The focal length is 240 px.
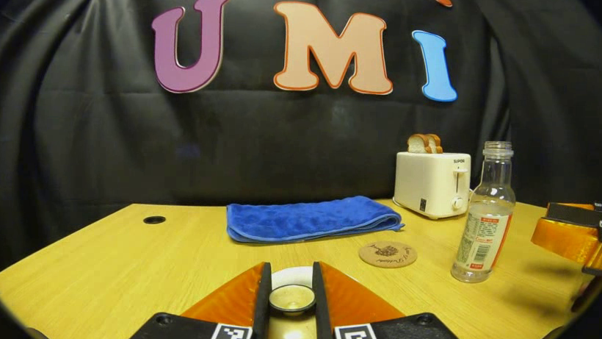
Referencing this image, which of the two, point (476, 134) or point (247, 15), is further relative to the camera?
point (476, 134)

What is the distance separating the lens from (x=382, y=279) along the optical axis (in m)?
0.242

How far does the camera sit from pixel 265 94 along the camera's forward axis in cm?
53.8

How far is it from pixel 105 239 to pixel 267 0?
0.756m

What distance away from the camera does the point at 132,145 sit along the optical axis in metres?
0.490

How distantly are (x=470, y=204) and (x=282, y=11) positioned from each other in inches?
25.63

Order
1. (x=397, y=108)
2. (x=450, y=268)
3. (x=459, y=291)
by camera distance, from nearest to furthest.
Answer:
1. (x=459, y=291)
2. (x=450, y=268)
3. (x=397, y=108)

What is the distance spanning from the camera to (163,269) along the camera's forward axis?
0.808ft

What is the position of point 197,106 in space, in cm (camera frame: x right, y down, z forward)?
(-25.2, -17.4, 51.3)

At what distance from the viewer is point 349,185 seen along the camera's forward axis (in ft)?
2.072

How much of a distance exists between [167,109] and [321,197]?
0.480m

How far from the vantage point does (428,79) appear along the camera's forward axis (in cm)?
62.5

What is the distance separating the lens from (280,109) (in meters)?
0.553

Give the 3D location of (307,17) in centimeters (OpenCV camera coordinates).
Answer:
(2.4, -47.4, 52.1)

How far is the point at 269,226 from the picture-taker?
0.396m

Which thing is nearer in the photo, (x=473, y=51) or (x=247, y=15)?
(x=247, y=15)

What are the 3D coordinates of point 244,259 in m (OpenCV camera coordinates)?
(-0.080, 0.146, 0.307)

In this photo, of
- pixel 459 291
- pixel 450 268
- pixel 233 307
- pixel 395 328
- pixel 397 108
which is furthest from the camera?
pixel 397 108

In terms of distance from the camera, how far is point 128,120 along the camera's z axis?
478 millimetres

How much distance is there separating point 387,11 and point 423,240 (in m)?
0.771

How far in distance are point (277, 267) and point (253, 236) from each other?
0.084 metres

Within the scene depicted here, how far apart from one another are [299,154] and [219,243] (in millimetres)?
321

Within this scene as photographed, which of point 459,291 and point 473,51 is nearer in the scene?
point 459,291
